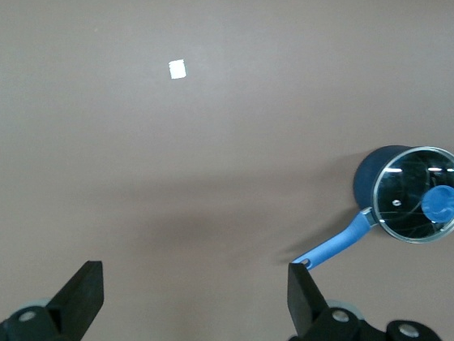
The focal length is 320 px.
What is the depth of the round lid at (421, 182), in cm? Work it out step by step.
True size ~ 16.6 cm
Edges: (421, 147), (421, 241)
Size in the image = 241 - 147 = 94 px
Depth = focal length * true size / size in the image = 320 * 16.6 / 94 = 56.5 cm
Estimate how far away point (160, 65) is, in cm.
57.5
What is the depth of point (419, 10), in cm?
58.2
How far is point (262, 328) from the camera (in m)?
0.643
